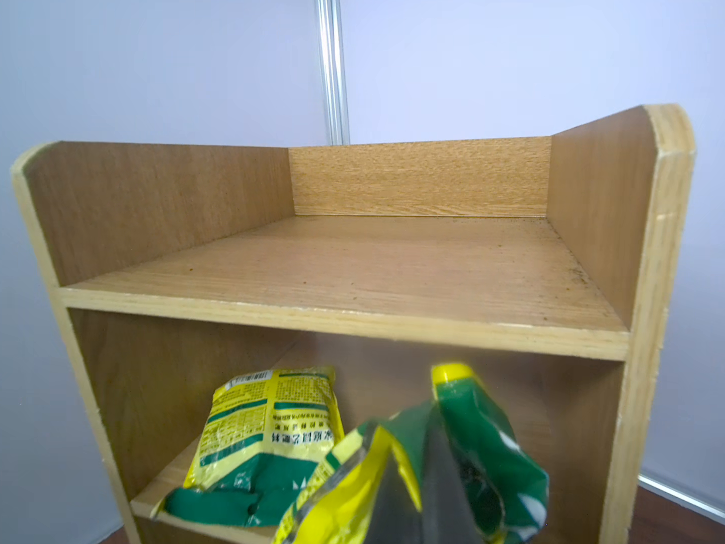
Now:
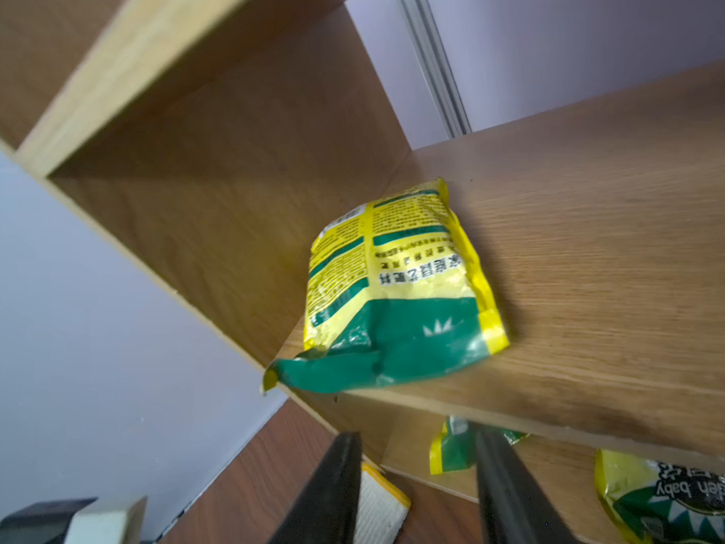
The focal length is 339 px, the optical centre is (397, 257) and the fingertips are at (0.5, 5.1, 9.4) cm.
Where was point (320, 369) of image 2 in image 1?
[211, 503]
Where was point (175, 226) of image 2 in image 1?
[125, 356]
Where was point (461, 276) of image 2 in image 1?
[329, 447]
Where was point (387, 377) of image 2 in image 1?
[256, 519]
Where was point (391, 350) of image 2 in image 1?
[265, 496]
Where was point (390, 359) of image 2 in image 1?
[262, 504]
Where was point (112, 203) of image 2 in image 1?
[95, 332]
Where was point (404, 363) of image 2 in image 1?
[271, 509]
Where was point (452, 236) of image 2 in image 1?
[330, 415]
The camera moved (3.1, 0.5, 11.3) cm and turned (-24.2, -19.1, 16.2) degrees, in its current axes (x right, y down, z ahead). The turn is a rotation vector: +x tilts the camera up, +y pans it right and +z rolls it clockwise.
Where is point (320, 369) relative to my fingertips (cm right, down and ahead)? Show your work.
Match in image 1: (211, 503)
Lens distortion: small, but non-square pixels can throw off triangulation
Estimated depth ≈ 16.4 cm
Right of the camera ≈ -3.8 cm
Down from the camera ≈ 5.1 cm
Offset = (right, down, depth) - fingertips = (-3.8, 5.1, 16.4) - (0.5, 5.1, 9.4) = (-4.3, 0.0, 7.0) cm
Would the fingertips close on that exact spot? no
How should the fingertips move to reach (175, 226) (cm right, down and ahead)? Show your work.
Match in image 1: (125, 356)
Lens distortion: small
Corrected for the turn = (125, 356) rotated by (24.2, 19.1, -16.2) degrees = (296, 249)
Parallax in x = 296 - 175 = 121 px
Pixels from centre = 296 - 397 = -101 px
Depth = (focal length · move right - pixels from centre · move ahead) / parallax = (339 · 3.1 - (-101) · 11.3) / 121 = (1050.9 - (-1141.3)) / 121 = 2192.2 / 121 = 18.1 cm
Right of the camera ≈ -12.0 cm
Down from the camera ≈ -1.5 cm
Offset = (right, down, depth) - fingertips = (-12.0, -1.5, 18.1) - (0.5, 5.1, 9.4) = (-12.5, -6.6, 8.7) cm
Would the fingertips close on that exact spot? no
